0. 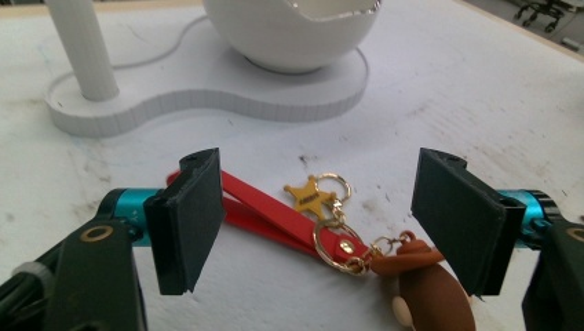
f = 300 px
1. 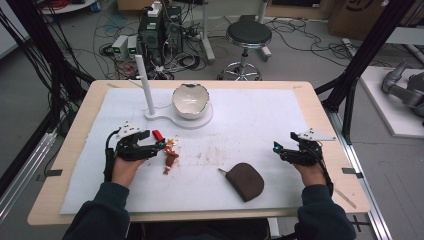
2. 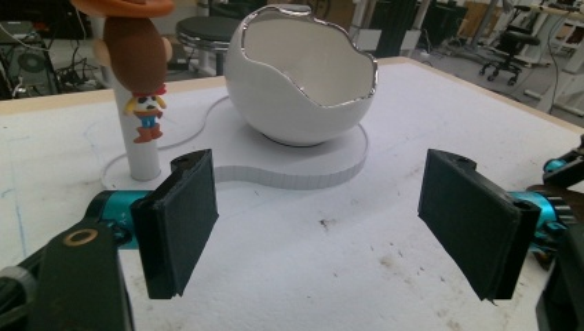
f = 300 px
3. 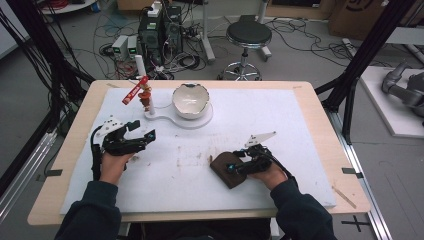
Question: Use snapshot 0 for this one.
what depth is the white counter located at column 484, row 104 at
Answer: 0.31 m

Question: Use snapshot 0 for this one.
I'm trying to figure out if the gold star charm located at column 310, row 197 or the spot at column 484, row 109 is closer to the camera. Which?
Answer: the gold star charm located at column 310, row 197

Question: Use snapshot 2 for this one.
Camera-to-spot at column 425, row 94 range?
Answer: 0.53 m

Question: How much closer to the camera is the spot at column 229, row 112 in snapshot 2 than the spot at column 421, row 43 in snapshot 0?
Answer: 0.08 m

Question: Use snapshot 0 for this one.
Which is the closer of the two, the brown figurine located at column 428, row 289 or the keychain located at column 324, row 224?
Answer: the brown figurine

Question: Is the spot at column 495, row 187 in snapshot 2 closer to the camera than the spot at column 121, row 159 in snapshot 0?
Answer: yes

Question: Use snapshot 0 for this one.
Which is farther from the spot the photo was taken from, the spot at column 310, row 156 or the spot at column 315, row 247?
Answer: the spot at column 310, row 156

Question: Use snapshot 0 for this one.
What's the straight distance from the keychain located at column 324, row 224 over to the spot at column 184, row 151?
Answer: 0.10 m

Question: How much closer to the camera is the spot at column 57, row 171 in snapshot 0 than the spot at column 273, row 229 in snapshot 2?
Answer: 0.05 m

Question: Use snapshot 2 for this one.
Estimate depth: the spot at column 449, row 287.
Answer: 0.20 m

